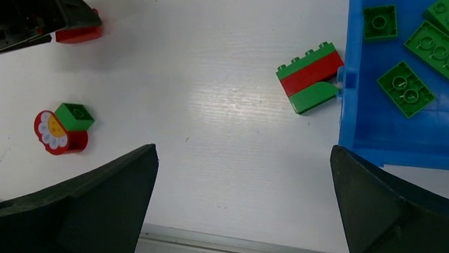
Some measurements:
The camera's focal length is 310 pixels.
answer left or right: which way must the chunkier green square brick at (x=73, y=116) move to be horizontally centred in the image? right
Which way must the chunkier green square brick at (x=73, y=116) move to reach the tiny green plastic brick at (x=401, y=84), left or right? right
